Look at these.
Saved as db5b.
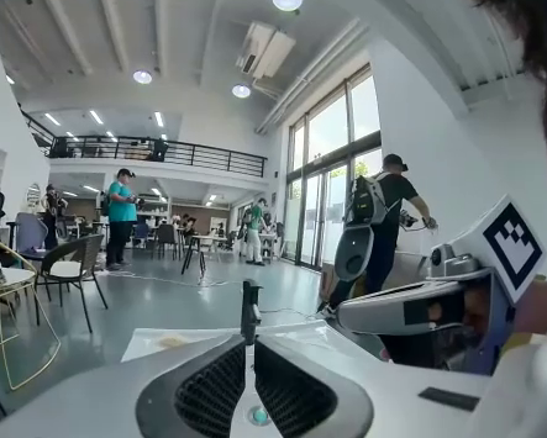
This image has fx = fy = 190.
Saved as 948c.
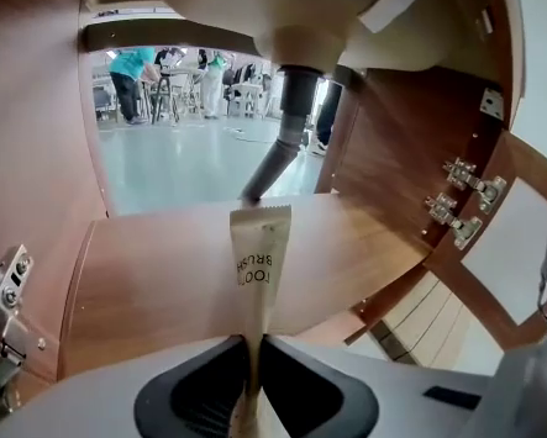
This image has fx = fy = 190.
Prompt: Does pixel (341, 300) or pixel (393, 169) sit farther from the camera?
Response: pixel (393, 169)

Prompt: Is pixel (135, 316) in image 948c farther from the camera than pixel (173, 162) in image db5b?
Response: no

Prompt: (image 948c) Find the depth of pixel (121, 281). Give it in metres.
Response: 0.14

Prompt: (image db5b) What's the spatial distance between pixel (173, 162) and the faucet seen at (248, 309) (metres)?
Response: 6.22

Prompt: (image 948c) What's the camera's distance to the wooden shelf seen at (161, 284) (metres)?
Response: 0.15

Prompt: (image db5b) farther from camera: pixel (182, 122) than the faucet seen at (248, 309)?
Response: yes

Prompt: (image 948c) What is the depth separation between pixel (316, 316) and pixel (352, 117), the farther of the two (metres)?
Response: 0.28

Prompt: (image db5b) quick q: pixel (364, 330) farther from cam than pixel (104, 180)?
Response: no

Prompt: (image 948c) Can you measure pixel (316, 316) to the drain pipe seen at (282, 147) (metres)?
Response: 0.20

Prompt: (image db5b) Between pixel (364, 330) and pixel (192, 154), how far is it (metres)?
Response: 6.49

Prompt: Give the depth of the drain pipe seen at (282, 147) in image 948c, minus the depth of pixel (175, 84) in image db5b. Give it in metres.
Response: -4.82

